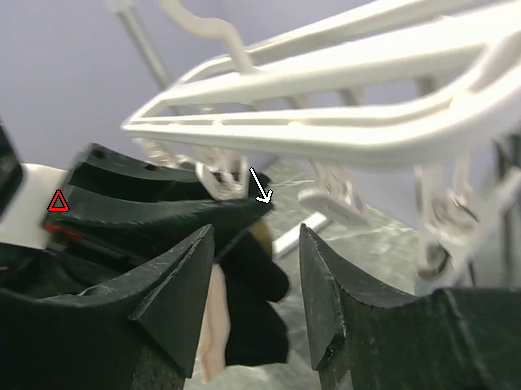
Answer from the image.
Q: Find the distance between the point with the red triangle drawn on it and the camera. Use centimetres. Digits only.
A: 18.5
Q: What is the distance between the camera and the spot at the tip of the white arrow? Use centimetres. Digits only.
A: 20.8
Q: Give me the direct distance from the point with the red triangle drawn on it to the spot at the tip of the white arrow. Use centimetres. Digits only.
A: 12.4
